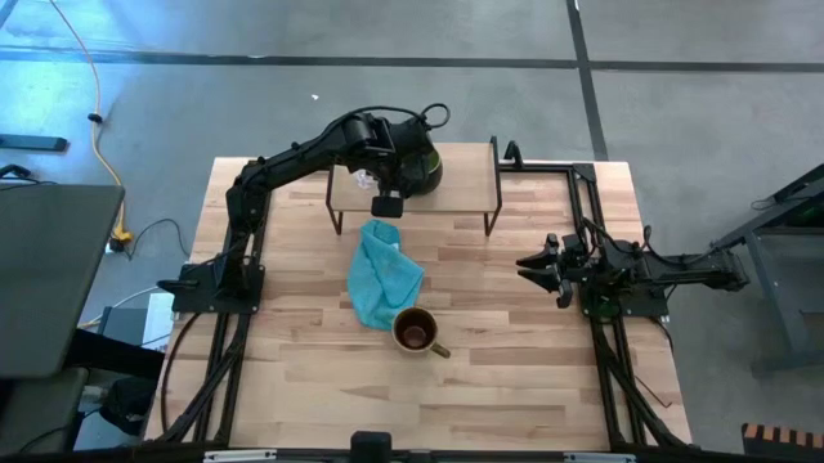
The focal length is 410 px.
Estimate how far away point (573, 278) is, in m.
0.86
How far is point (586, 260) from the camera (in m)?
0.81
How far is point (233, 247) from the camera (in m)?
0.82
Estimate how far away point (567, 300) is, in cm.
80.6
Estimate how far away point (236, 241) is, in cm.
80.1
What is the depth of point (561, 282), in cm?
80.8
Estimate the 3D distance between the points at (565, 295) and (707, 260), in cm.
33.4
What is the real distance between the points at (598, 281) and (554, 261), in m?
0.10
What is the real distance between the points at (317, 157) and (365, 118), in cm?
10.1
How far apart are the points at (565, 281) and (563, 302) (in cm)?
4.4
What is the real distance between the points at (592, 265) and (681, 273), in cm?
19.1
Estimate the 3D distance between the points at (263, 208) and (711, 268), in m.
0.90
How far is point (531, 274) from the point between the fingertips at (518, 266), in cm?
3.4
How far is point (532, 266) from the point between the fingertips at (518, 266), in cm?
4.1
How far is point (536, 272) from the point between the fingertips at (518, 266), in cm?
4.2
